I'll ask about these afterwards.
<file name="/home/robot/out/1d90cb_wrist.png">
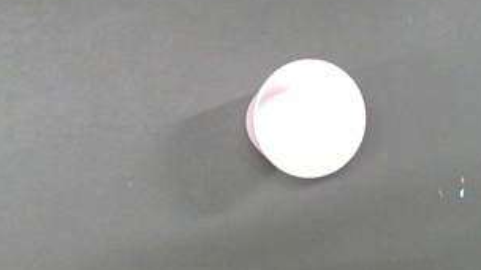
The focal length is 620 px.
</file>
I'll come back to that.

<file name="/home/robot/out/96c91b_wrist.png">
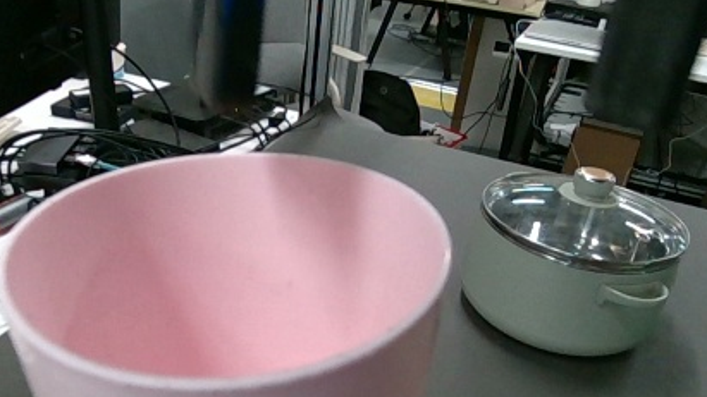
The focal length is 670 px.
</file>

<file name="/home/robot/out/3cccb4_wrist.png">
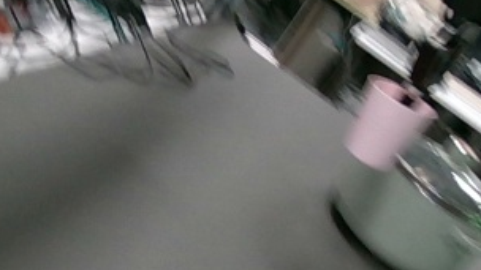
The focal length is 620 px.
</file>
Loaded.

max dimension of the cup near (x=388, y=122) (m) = 0.094
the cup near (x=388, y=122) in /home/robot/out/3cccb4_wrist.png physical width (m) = 0.065
